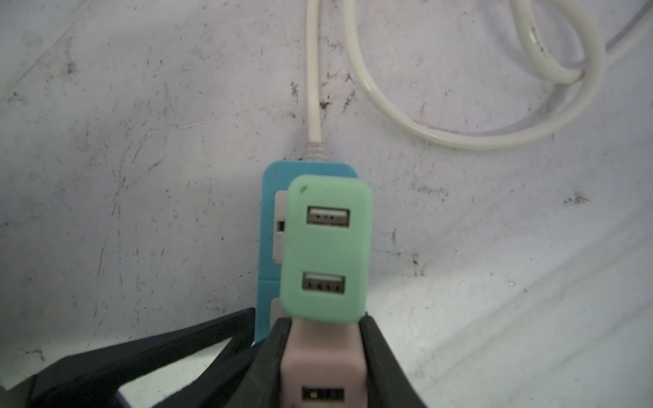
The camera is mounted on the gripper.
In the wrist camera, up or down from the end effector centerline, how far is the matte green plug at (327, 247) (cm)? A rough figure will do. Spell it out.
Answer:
Up: five centimetres
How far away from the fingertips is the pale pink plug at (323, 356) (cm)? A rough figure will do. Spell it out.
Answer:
Three centimetres
